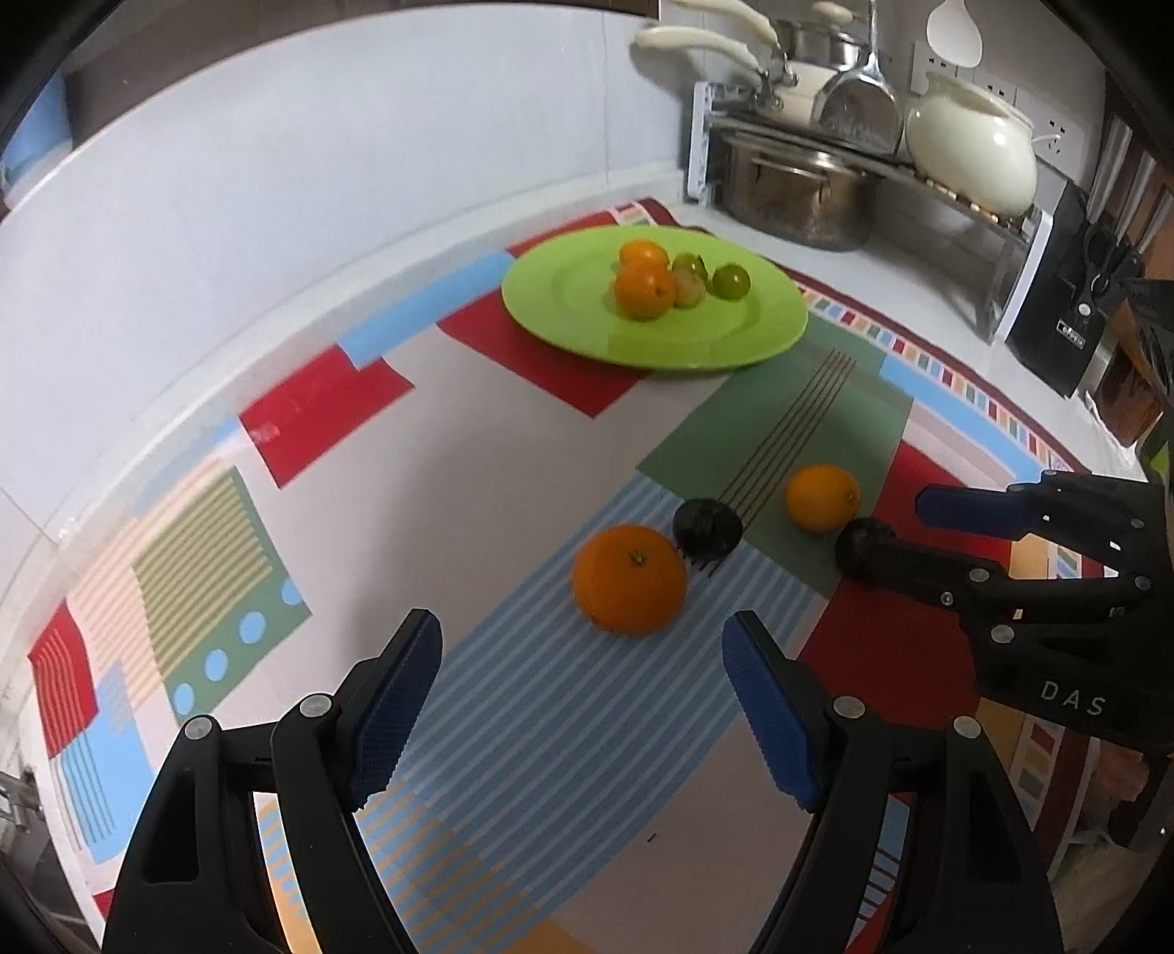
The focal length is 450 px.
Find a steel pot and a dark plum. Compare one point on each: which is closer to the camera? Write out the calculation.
Steel pot: pixel (792, 191), depth ≈ 34.9 cm
Dark plum: pixel (706, 525), depth ≈ 17.0 cm
Depths: 17.0 < 34.9
Closer: dark plum
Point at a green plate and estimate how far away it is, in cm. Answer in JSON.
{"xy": [574, 309], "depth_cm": 29.0}
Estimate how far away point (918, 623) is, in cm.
15.9
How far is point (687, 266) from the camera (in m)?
0.29
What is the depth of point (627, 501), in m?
0.20
